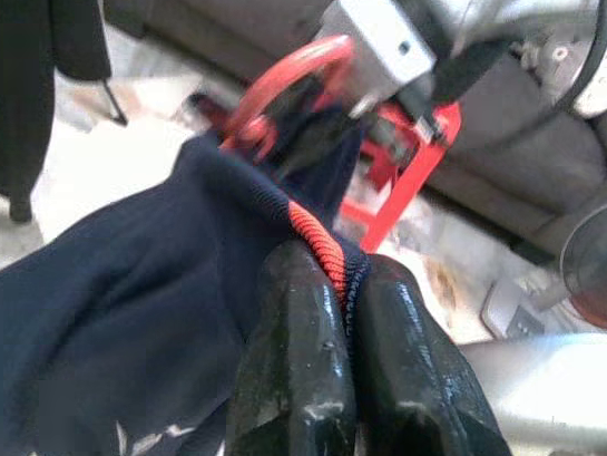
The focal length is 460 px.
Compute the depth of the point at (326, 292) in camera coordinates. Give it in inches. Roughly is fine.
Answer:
That's 3 in.
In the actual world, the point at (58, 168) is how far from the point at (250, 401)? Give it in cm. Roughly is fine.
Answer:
It comes to 102 cm.
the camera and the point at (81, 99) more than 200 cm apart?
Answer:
Nope
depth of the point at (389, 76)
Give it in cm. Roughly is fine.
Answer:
Roughly 22 cm.
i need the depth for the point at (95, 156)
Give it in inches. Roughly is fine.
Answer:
It's roughly 38 in from the lens.
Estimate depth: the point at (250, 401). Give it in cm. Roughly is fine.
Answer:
It's roughly 6 cm from the lens.
